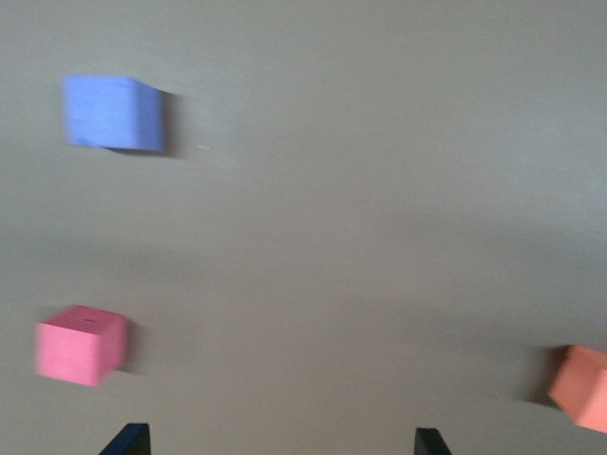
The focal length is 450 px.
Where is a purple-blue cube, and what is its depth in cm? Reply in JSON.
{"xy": [113, 110], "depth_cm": 38.4}
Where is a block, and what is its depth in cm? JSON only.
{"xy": [606, 394], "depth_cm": 42.3}
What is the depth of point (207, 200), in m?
0.459
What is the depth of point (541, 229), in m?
0.443
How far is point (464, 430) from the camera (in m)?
0.505
